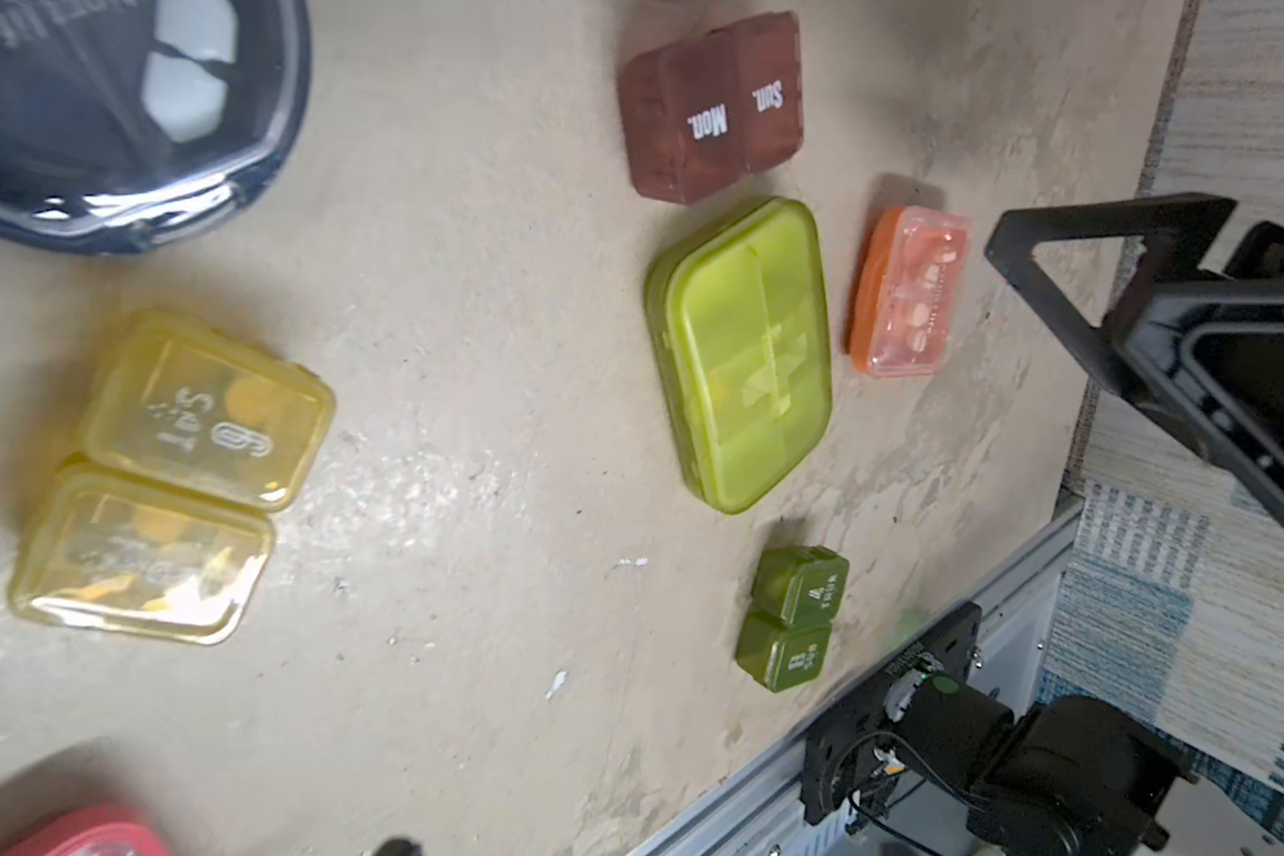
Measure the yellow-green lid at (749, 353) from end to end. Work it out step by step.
True size ≈ 9.2 cm
Edge pixels: (721, 227), (778, 481)
Apparent size = √((778 − 721)² + (481 − 227)²) = 260 px
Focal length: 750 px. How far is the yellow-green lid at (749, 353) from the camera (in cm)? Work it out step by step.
Depth = focal length × true size / apparent size = 750 × 9.2 / 260 = 26.5 cm
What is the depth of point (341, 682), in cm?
20.3
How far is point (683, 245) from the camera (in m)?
0.242
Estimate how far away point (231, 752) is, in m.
0.186
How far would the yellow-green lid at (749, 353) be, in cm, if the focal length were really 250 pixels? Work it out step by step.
Depth = focal length × true size / apparent size = 250 × 9.2 / 260 = 8.8 cm
